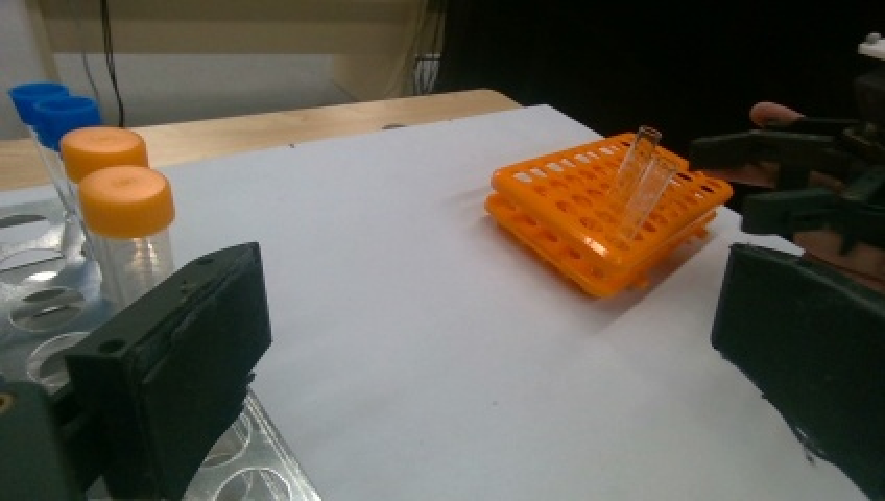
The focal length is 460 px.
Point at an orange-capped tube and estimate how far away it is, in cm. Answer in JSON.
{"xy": [128, 203], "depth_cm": 11.5}
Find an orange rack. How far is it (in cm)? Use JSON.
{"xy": [547, 203], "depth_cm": 33.2}
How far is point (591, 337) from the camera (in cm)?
30.6
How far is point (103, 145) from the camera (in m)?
0.131
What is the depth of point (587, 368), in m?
0.283
